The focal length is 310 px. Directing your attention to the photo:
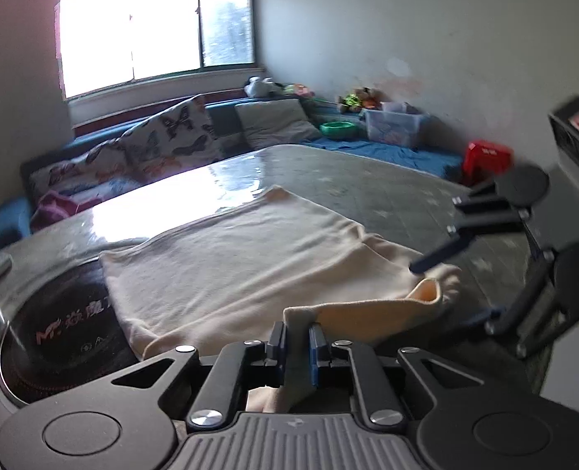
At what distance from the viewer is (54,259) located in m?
0.351

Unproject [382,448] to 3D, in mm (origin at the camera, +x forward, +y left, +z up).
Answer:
(46, -18, -40)

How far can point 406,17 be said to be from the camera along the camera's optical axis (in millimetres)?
1770

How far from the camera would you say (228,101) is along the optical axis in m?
2.376

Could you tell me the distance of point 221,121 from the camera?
82.87 inches

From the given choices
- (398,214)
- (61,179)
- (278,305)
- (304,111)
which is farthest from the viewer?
(304,111)

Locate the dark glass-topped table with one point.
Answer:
[378, 187]

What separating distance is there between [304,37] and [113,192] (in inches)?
88.14

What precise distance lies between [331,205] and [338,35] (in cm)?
252.9

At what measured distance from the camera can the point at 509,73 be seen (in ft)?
4.687

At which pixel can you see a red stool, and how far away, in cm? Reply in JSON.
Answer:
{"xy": [486, 158], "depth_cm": 154.7}

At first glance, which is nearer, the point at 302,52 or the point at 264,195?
the point at 264,195

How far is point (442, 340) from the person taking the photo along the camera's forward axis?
0.644 ft

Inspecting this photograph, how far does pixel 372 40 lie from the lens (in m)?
2.066

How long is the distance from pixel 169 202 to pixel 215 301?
287 mm

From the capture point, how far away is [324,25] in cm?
229.9

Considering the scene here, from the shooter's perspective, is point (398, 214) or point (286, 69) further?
point (286, 69)

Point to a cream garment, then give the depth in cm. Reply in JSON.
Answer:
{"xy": [233, 262], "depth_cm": 31.3}

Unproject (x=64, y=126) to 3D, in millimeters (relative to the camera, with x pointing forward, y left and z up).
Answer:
(1466, 1403, 705)

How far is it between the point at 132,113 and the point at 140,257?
7.044 feet

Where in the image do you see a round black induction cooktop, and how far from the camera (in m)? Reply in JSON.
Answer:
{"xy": [55, 328], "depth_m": 0.232}

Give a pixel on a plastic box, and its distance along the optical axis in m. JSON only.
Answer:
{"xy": [395, 127], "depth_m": 2.003}
